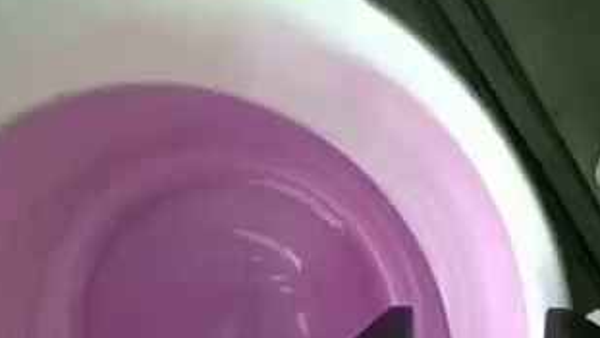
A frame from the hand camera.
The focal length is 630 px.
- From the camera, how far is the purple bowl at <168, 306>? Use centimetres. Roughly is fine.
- approx. 17 cm
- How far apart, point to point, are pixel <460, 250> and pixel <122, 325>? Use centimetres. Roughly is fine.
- approx. 10 cm
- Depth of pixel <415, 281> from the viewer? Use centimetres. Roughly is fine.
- approx. 15 cm
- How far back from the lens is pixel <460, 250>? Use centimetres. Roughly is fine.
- approx. 13 cm
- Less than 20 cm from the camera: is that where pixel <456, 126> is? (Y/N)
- Y
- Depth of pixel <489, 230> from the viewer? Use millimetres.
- approx. 119 mm
